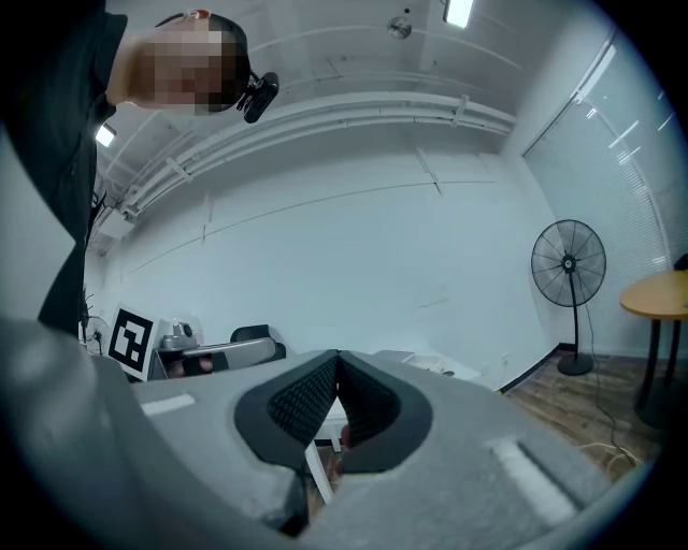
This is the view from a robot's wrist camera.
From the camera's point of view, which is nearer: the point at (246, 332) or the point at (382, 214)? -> the point at (246, 332)
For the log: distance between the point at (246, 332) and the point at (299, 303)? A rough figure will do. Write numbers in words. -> forty-nine centimetres
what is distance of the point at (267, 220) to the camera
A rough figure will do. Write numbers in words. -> one hundred thirty-nine centimetres
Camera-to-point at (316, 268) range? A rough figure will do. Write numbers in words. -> one hundred twenty-seven centimetres
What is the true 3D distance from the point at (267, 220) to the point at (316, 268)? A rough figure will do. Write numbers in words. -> sixty-seven centimetres
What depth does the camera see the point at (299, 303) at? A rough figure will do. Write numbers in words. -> one hundred twenty-three centimetres
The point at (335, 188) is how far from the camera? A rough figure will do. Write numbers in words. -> one hundred forty centimetres
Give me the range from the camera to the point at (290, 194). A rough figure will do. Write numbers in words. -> one hundred forty-two centimetres
